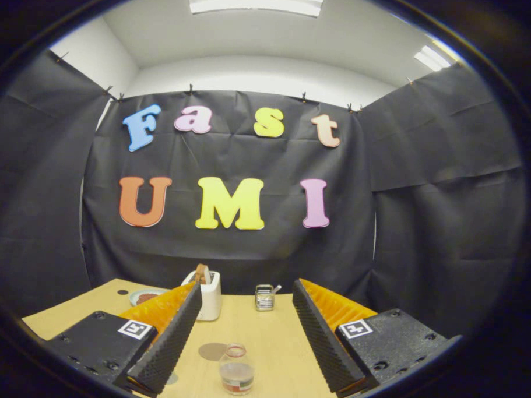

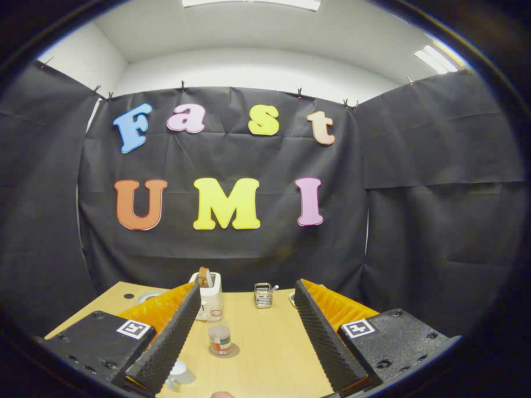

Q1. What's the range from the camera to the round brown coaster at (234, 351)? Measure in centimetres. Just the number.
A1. 36.9

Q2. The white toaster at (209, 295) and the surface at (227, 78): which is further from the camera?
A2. surface at (227, 78)

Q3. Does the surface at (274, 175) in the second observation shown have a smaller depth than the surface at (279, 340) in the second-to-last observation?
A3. No

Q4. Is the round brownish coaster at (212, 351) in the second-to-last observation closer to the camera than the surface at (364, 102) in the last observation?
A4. Yes

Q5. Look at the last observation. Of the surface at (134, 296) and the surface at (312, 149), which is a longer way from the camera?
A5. surface at (312, 149)

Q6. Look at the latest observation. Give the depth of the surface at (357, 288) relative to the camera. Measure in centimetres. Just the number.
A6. 111.7

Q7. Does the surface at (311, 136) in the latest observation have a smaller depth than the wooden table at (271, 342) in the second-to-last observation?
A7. No

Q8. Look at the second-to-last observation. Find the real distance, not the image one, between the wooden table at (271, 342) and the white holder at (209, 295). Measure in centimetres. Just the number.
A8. 25.2

